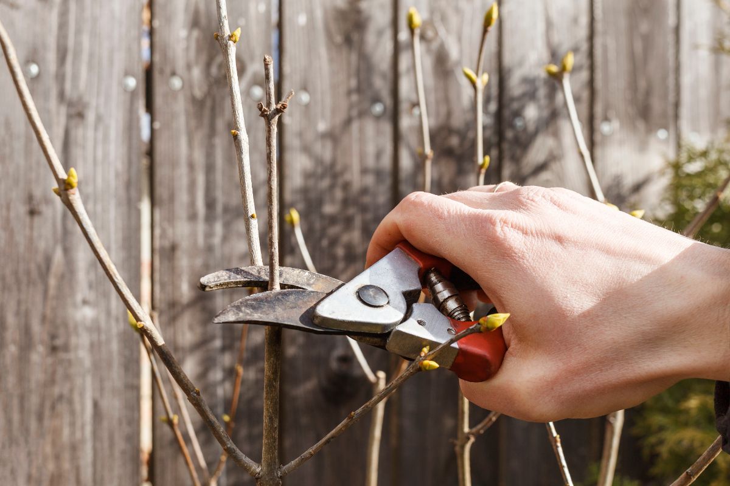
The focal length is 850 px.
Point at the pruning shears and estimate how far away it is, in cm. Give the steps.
Location: (372, 307)
Endpoints: (201, 281), (501, 331)
Apparent size = √((501 - 201)² + (331 - 281)²) = 304 px
Actual size ≈ 13.8 cm
Depth = focal length · actual size / apparent size = 850 · 13.8 / 304 = 38.6 cm
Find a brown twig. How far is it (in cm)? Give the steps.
Location: (375, 401)
Endpoints: (281, 475), (477, 324)
Apparent size = √((477 - 281)² + (475 - 324)²) = 247 px
Actual size ≈ 9.9 cm
Depth = focal length · actual size / apparent size = 850 · 9.9 / 247 = 34.1 cm
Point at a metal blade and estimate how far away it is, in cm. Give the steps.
Location: (278, 311)
Endpoints: (220, 311), (368, 333)
Apparent size = √((368 - 220)² + (333 - 311)²) = 150 px
Actual size ≈ 6.3 cm
Depth = focal length · actual size / apparent size = 850 · 6.3 / 150 = 35.7 cm
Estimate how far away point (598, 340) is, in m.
0.36
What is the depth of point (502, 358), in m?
0.38
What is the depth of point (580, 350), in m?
0.36
